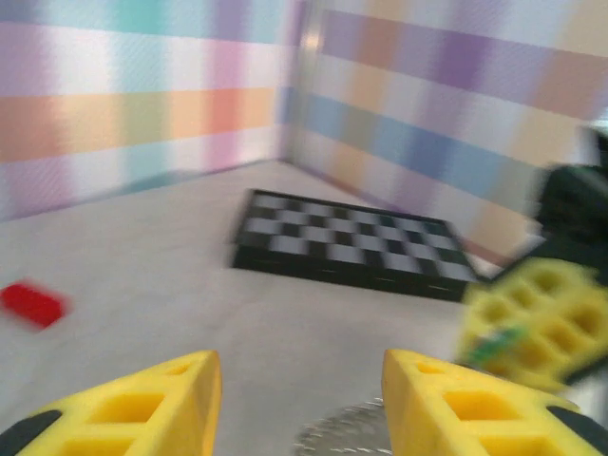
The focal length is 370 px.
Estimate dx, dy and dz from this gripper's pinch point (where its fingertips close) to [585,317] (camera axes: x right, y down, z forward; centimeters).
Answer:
(10.9, -0.1, 4.8)

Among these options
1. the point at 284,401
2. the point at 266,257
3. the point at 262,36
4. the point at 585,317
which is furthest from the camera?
the point at 262,36

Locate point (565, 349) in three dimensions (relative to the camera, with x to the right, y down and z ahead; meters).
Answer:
(0.102, 0.046, 0.141)

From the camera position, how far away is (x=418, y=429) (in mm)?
69

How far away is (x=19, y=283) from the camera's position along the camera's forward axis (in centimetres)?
39.8

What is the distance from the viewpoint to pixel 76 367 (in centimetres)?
34.8

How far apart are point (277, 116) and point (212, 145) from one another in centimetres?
20.1

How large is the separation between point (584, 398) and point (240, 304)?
40.4 centimetres

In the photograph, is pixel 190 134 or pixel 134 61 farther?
pixel 190 134

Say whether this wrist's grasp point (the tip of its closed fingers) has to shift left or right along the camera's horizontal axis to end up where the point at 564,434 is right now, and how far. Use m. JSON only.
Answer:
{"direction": "right", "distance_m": 0.040}

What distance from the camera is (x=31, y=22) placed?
46.9 centimetres

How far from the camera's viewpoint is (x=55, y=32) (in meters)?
0.492

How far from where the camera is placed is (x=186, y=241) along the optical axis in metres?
0.553

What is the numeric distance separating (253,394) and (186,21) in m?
0.593

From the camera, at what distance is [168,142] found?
692 millimetres

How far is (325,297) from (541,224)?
0.336 metres

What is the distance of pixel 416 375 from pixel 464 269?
507mm

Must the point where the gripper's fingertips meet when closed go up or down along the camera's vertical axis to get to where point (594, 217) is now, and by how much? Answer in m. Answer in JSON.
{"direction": "up", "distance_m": 0.040}

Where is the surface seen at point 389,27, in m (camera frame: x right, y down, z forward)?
(0.179, -0.397, 0.726)

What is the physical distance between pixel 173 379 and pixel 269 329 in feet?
1.199

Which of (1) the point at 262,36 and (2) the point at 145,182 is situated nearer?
(2) the point at 145,182

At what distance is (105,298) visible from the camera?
1.408 feet

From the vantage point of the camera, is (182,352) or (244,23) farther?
(244,23)

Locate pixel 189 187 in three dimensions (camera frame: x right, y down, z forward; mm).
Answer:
(-208, -79, 710)

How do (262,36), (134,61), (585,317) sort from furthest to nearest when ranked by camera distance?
(262,36) → (134,61) → (585,317)

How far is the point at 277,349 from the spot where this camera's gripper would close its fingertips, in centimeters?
32.9

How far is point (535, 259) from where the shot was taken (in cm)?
15.4
